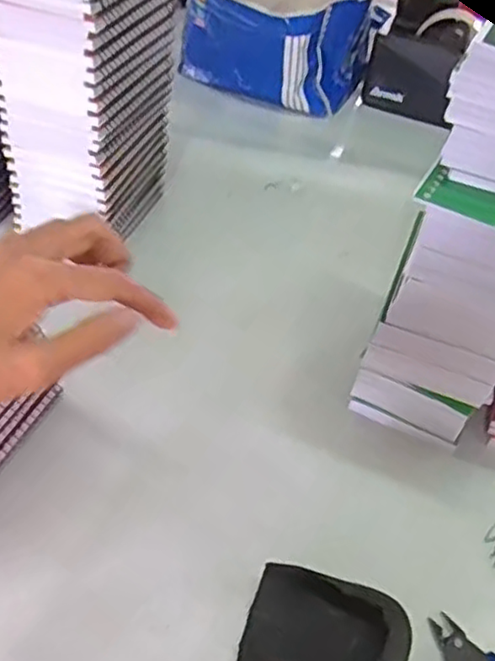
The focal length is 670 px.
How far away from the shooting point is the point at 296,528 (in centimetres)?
42.4

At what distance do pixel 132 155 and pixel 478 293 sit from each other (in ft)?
1.059

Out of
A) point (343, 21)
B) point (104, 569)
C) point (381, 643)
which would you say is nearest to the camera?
point (381, 643)

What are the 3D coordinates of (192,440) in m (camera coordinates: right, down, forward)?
(-0.038, 0.075, 0.461)

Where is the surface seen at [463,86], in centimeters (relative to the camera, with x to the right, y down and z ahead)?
(9.8, -11.1, 30.7)

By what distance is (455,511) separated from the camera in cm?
44.2

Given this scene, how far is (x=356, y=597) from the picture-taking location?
14.56 inches

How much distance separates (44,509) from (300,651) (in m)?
0.174

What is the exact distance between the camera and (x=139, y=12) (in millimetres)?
496

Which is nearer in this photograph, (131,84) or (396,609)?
(396,609)

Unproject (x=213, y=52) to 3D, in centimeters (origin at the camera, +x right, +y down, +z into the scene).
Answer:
(-4.0, -32.8, 79.3)

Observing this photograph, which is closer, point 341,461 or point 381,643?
point 381,643

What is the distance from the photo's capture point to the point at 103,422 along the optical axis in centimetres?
46.6

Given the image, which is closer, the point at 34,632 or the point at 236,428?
the point at 34,632

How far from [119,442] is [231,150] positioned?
363 millimetres

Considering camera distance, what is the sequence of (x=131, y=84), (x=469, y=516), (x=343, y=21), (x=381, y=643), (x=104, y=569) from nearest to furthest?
(x=381, y=643) < (x=104, y=569) < (x=469, y=516) < (x=131, y=84) < (x=343, y=21)

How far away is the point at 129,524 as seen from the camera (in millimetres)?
415

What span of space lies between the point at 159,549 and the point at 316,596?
9.8 cm

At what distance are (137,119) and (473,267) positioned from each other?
1.010ft

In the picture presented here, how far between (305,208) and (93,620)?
0.429 m

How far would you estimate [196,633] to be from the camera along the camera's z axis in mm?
372

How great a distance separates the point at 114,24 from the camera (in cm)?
46.9

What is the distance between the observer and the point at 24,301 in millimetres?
314
